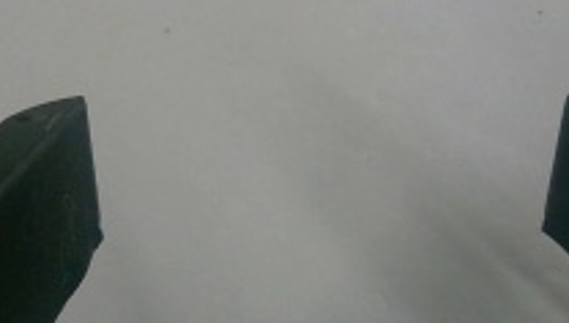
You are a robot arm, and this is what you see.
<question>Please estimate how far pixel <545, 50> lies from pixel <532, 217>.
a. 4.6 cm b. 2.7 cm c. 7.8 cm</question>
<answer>a</answer>
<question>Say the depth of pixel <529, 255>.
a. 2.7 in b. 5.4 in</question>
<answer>b</answer>
